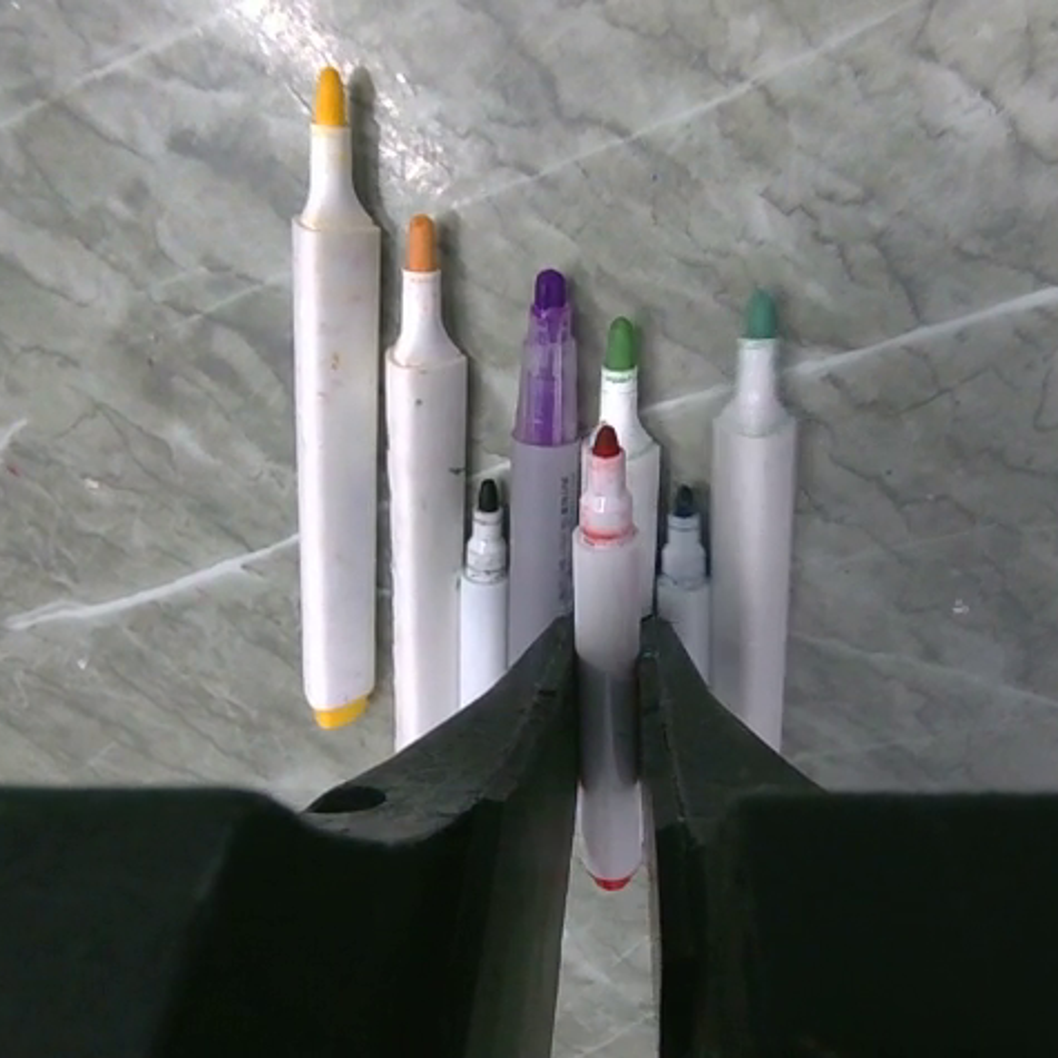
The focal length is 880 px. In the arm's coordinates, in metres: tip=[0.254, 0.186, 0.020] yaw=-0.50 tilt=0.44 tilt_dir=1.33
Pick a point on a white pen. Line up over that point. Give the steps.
White pen: pixel (335, 232)
Spot straight below the gripper: (608, 638)
Error right in the picture ≈ -0.038 m
Error up in the picture ≈ 0.066 m
Picture right, in the arm's axes = (cos(yaw), sin(yaw)) = (cos(-0.50), sin(-0.50)) = (0.878, -0.479)
Picture up, in the arm's axes = (-sin(yaw), cos(yaw)) = (0.479, 0.878)
Move = error right * picture right + error up * picture up = -0.038 * (0.878, -0.479) + 0.066 * (0.479, 0.878) = (-0.002, 0.076) m
Target = tip + move = (0.254, 0.186) + (-0.002, 0.076) = (0.252, 0.262) m
Length of the move = sqrt((-0.002)^2 + 0.076^2) = 0.076 m
Lined up before the move (within 0.02 m)? 0.076 >= 0.02, so no
